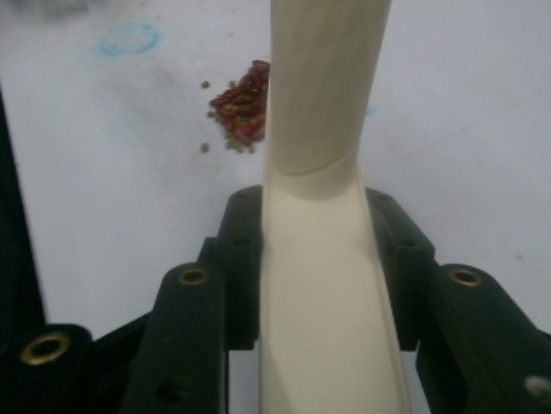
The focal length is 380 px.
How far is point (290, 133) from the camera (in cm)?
8.9
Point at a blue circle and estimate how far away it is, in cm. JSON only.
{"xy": [130, 38], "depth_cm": 31.6}
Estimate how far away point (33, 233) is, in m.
0.22
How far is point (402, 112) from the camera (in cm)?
26.4
